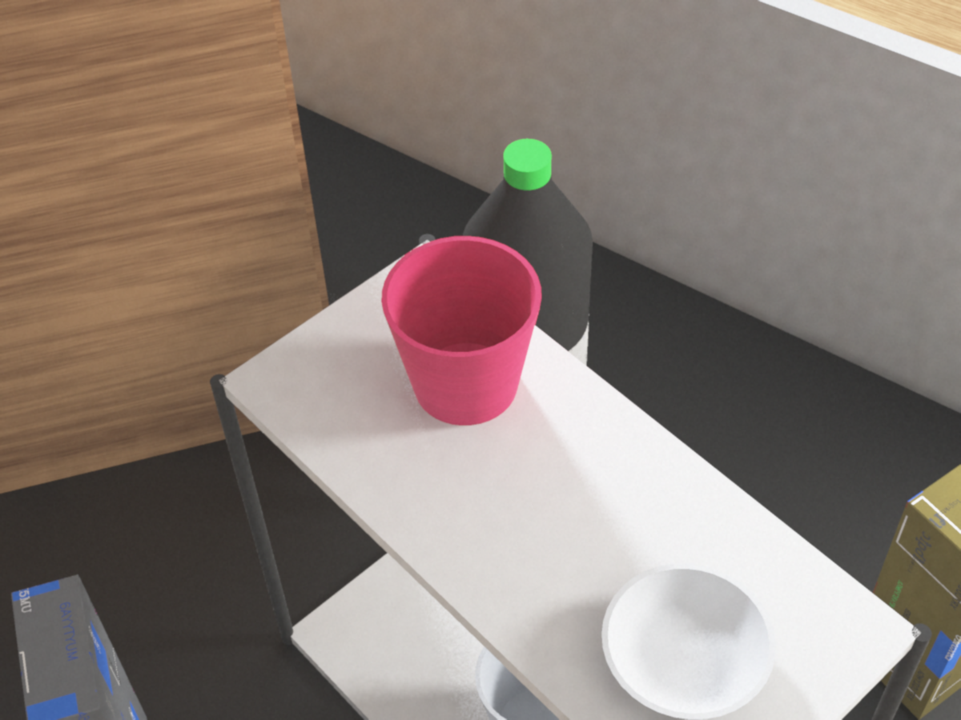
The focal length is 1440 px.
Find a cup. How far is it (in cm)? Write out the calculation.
Pixel: (462, 316)
Opposite edges: (429, 414), (477, 238)
Span in pixels = √((477 − 429)² + (414 − 238)²) = 182 px
Real span ≈ 9.8 cm
Depth = focal length × real span / span in pixels = 1440 × 9.8 / 182 = 77.5 cm
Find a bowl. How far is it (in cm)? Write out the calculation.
Pixel: (689, 641)
Opposite edges: (605, 613), (771, 668)
Span in pixels = √((771 − 605)² + (668 − 613)²) = 175 px
Real span ≈ 8.1 cm
Depth = focal length × real span / span in pixels = 1440 × 8.1 / 175 = 66.7 cm
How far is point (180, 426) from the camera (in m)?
1.131
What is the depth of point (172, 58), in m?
0.865
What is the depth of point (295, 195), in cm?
97.9
